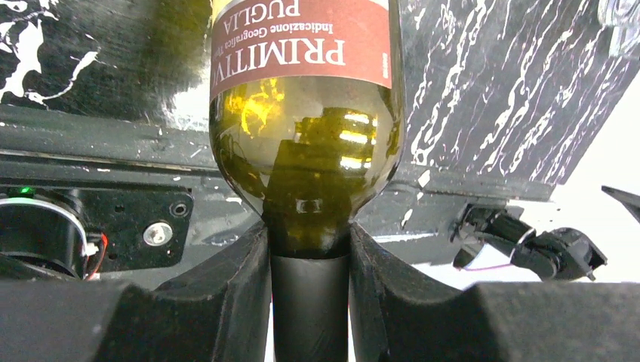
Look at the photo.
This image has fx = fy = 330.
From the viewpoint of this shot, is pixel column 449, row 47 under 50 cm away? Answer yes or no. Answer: yes
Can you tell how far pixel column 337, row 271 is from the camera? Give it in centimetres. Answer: roughly 11.0 cm
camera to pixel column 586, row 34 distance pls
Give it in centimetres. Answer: roughly 43.8 cm
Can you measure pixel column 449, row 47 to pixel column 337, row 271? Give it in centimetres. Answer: roughly 29.2 cm
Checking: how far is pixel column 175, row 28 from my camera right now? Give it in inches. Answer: roughly 7.6 in
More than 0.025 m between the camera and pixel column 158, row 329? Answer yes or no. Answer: yes
